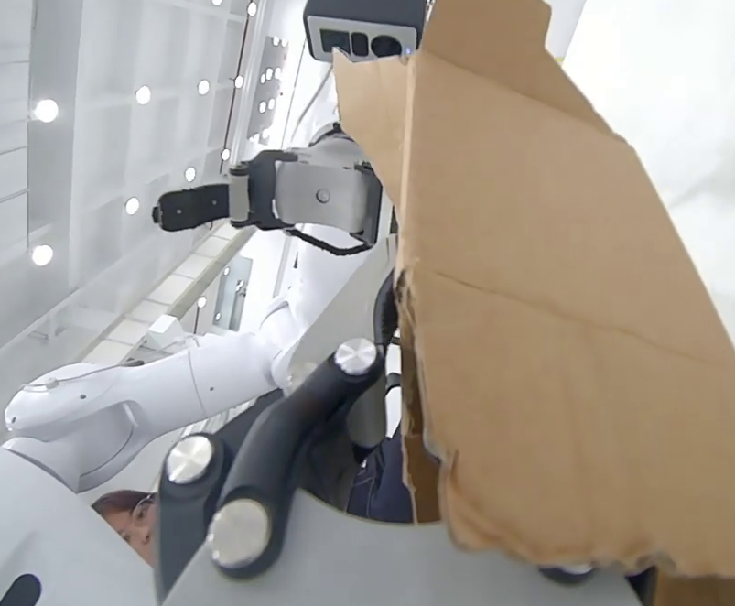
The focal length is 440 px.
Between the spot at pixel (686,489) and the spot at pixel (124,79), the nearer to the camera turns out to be the spot at pixel (686,489).
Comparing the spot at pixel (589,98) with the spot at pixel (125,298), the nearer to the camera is the spot at pixel (589,98).
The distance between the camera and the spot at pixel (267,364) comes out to 0.55 m.
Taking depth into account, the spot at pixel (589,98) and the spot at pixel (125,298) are 6.87 m apart.
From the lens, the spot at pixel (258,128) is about 7.26 m away.
